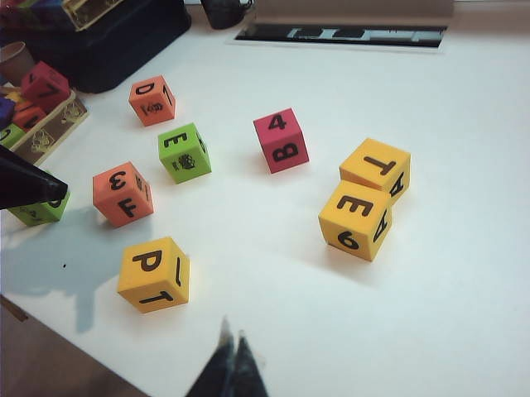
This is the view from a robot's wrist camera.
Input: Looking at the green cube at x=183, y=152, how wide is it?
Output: roughly 0.057 meters
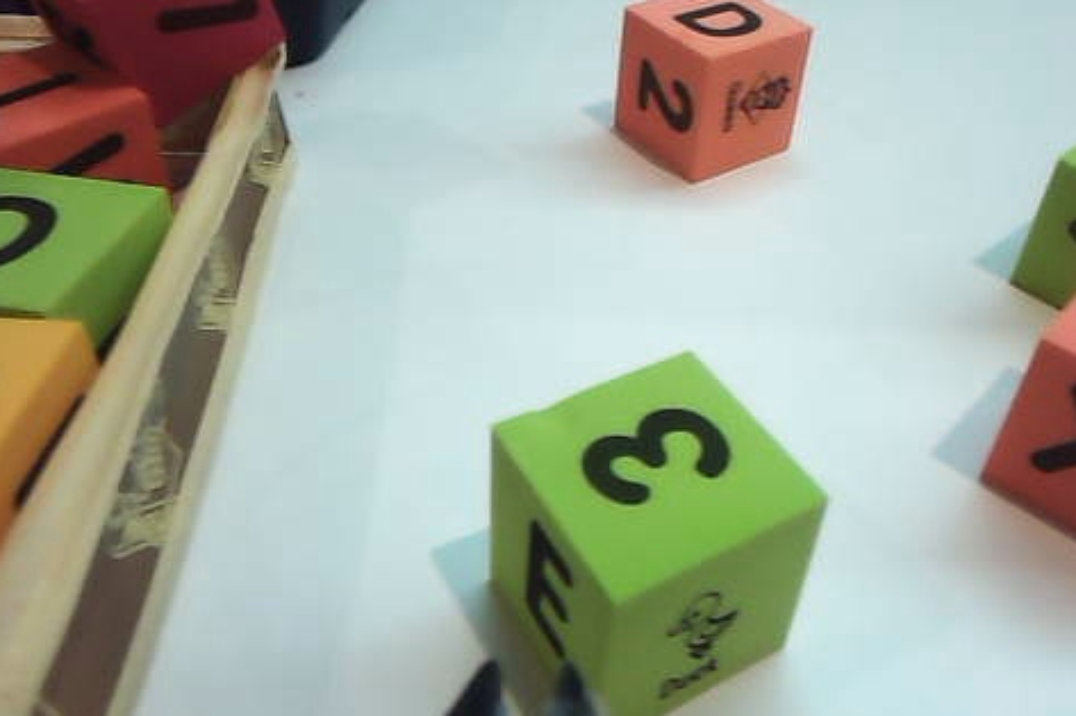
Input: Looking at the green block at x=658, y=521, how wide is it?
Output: roughly 0.071 meters
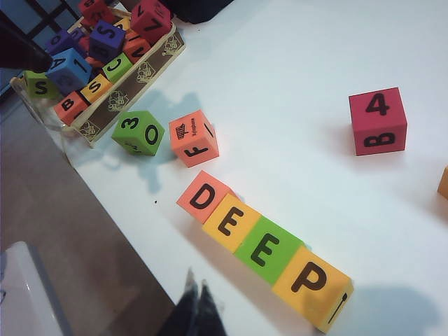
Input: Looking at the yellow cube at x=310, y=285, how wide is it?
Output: roughly 0.059 meters
